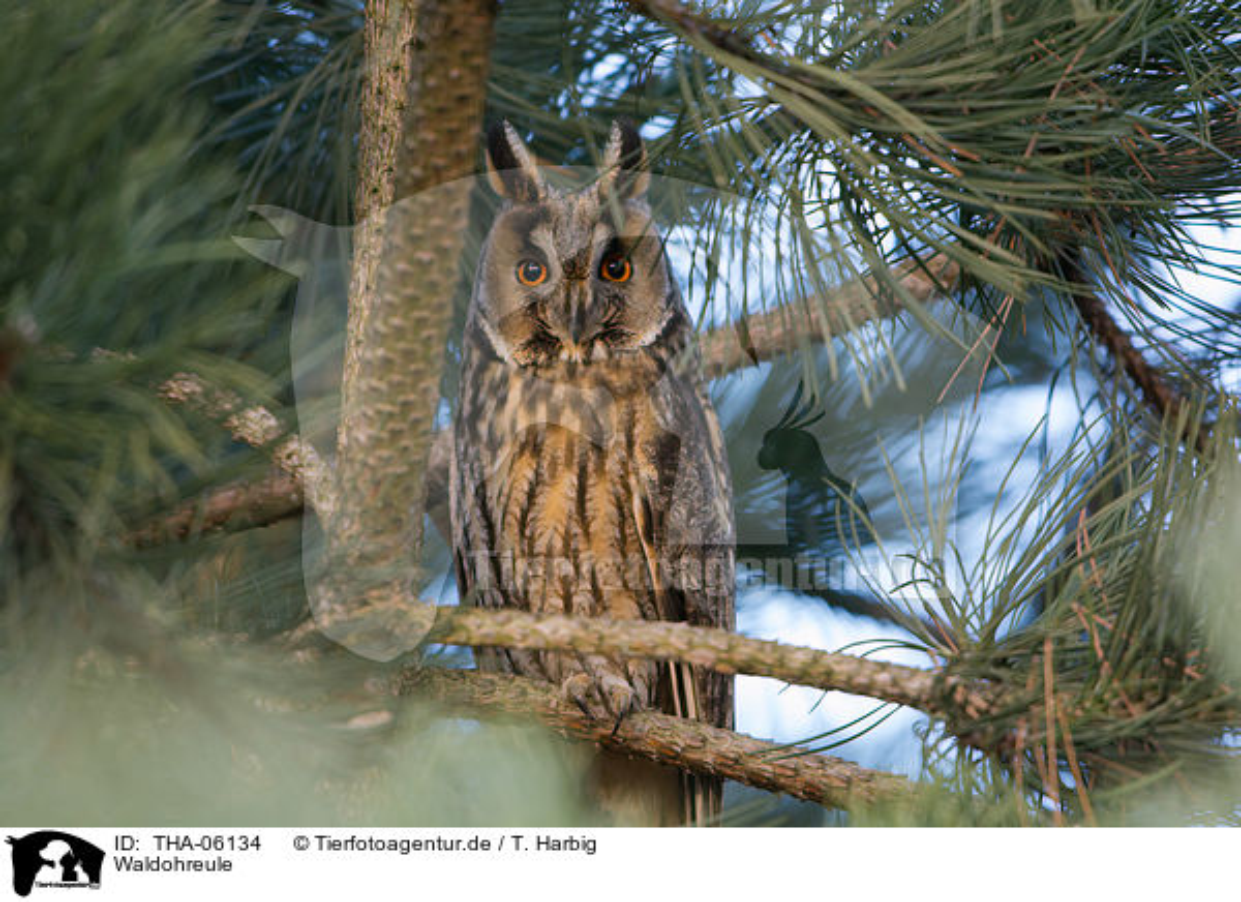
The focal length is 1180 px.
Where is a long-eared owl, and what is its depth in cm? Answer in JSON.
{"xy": [594, 452], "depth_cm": 53.7}
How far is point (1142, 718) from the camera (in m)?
0.30
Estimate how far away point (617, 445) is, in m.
0.53
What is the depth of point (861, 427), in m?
0.56
